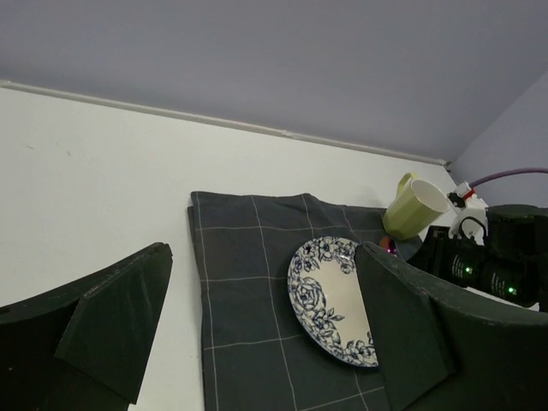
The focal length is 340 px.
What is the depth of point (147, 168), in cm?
55.2
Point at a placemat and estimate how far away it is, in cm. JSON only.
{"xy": [263, 364], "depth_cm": 41.6}
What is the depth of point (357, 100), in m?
0.761
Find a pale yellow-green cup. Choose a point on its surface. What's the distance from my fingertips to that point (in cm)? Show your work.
Where the fingertips would meet: at (263, 246), depth ≈ 14.9 cm
Pale yellow-green cup: at (419, 203), depth ≈ 58.7 cm
Ahead = object depth − fingertip depth = 58.7 − 14.9 = 43.8 cm
Right of the fingertips ≈ 25.8 cm
Down from the fingertips ≈ -2.9 cm
Distance = √(ahead² + right² + down²) = √(43.8² + 25.8² + (-2.9)²) = 50.9 cm
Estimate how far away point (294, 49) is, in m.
0.637
